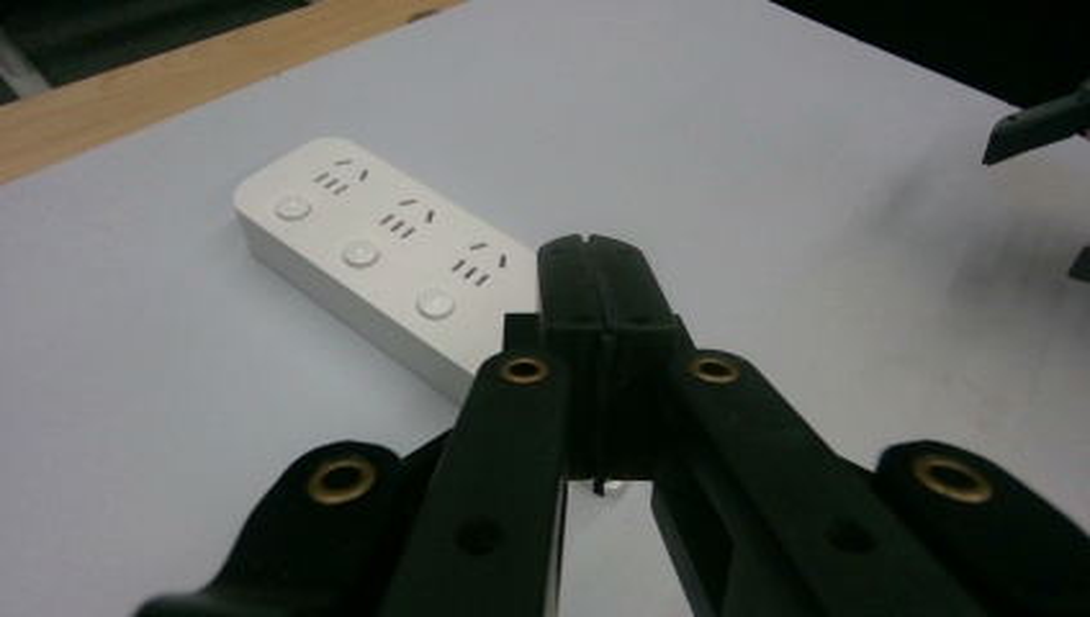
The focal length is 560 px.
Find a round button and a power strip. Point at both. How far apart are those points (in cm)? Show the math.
Round button: pixel (433, 302), depth: about 23.0 cm
Power strip: pixel (407, 266), depth: about 24.2 cm
Difference across the image: about 2.1 cm
Depth difference = 24.2 - 23.0 = 1.2 cm
Distance = sqrt(difference across the image^2 + depth difference^2) = sqrt(2.1^2 + 1.2^2) = 2.4 cm
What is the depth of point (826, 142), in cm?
38.5
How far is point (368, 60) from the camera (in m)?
0.382
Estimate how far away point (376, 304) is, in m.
0.228
